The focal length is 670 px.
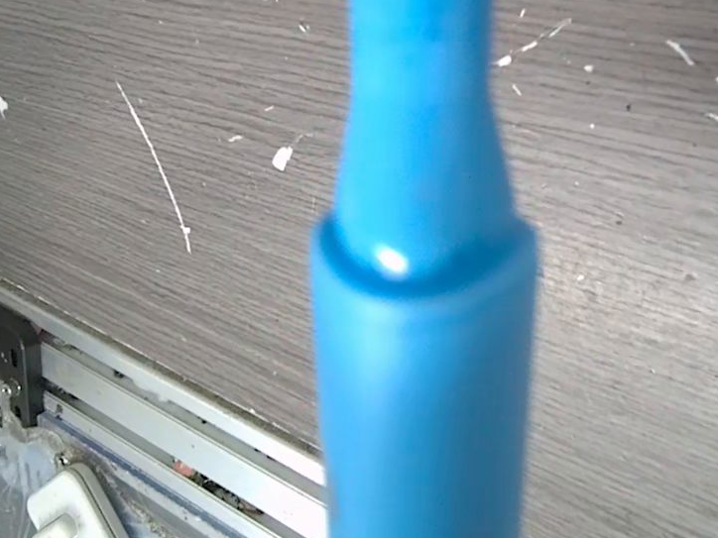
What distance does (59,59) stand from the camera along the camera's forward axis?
326mm

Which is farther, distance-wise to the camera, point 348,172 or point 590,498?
point 590,498

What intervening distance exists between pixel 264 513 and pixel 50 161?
0.196 m

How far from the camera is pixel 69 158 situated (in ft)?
1.123

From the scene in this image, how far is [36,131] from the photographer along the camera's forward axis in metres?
0.351

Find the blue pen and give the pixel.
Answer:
(422, 114)

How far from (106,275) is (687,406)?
0.902 feet

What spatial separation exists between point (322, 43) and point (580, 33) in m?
0.094

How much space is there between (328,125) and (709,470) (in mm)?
166

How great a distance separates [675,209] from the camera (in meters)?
0.184

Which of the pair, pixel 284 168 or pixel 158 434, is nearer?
pixel 284 168

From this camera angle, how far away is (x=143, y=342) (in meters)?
0.349

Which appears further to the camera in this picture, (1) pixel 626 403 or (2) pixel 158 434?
(2) pixel 158 434

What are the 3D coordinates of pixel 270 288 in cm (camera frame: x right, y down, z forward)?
(-3.6, 0.7, 28.7)

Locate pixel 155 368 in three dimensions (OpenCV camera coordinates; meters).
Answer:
(-0.099, 0.044, 0.351)

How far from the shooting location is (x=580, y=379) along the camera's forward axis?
21.7cm

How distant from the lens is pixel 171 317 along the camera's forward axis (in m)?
0.331

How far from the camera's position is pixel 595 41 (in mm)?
183
